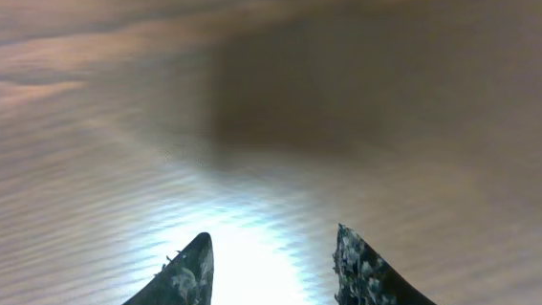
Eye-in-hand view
Q: I'd like the distance from the camera to the spot at [422, 275]. No need to be exact.
A: 6 in
Q: the camera and the spot at [460, 197] more than 15 in apart?
A: No
Q: What's the camera's distance to the spot at [471, 50]? No need to be exact.
A: 6 in
